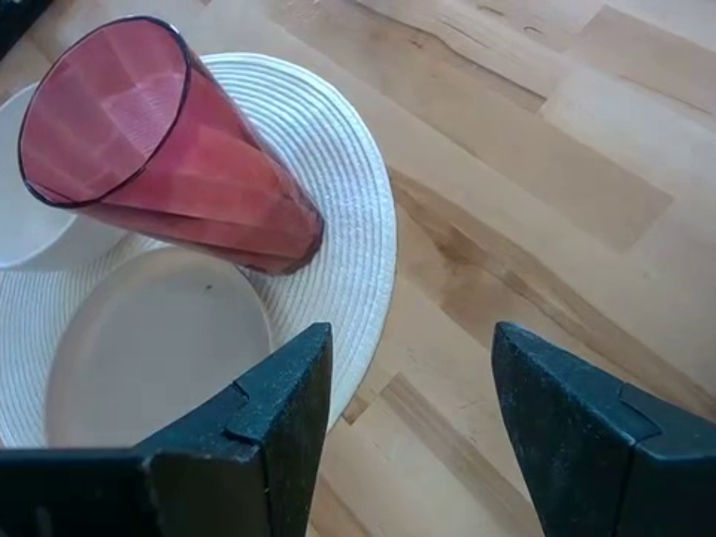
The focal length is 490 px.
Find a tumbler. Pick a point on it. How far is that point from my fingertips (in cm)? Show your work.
Where the fingertips would meet: pixel (426, 351), depth ≈ 10.9 cm
Tumbler: pixel (172, 142), depth ≈ 18.6 cm
Ahead = object depth - fingertip depth = 18.6 - 10.9 = 7.7 cm
Right of the fingertips ≈ -9.0 cm
Down from the fingertips ≈ -6.7 cm
Total distance = √(ahead² + right² + down²) = √(7.7² + (-9.0)² + (-6.7)²) = 13.6 cm
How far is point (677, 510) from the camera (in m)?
0.054
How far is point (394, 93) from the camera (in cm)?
35.1
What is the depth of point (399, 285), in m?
0.307
